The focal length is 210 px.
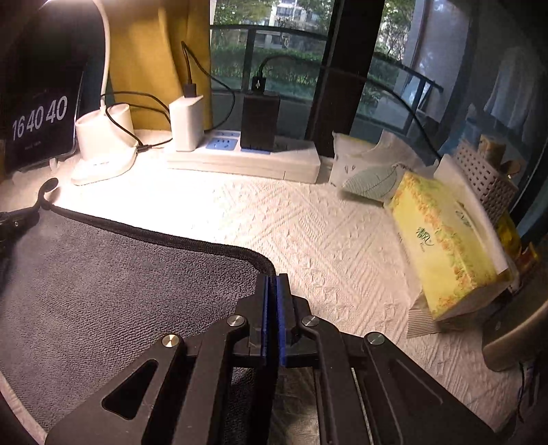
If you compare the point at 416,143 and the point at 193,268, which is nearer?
the point at 193,268

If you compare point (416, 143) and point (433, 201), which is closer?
point (433, 201)

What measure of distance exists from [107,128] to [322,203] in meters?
0.292

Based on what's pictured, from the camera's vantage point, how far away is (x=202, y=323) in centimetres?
11.2

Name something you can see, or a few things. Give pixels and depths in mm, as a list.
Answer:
- white tablecloth (308, 233): 187 mm

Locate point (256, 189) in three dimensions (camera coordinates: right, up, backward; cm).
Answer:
(-1.6, 3.6, -22.0)

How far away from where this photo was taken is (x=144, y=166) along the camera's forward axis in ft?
0.730

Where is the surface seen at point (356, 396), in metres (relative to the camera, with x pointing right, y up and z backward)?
(0.023, -0.046, -0.039)

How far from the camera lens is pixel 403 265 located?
0.563 ft

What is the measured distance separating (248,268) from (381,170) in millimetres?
178

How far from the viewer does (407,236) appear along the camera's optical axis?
155mm

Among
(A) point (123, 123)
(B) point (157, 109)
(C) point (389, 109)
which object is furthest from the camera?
(C) point (389, 109)

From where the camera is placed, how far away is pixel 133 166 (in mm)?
220

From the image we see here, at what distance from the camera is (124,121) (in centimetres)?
20.8

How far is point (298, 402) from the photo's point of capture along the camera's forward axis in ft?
0.294

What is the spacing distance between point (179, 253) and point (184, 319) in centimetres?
5.0

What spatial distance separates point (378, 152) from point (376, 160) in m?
0.010

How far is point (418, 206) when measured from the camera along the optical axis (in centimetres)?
14.0
